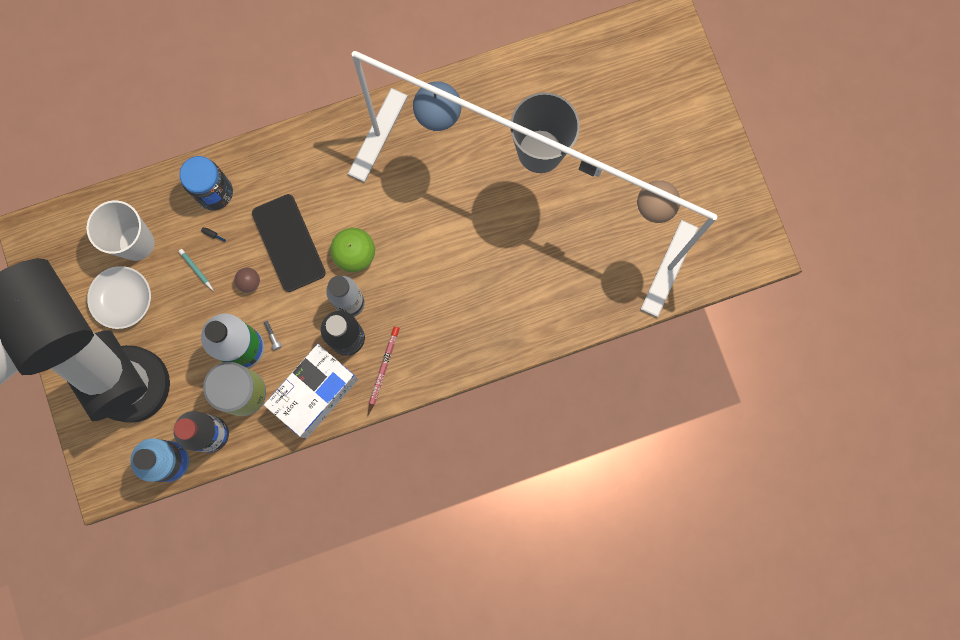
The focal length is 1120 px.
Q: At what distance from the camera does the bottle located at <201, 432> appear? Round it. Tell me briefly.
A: From where the picture was taken, the bottle located at <201, 432> is about 163 centimeters away.
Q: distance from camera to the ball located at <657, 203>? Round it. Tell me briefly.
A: The range from the camera to the ball located at <657, 203> is 146 centimeters.
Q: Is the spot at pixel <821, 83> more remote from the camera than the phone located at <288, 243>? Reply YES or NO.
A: YES
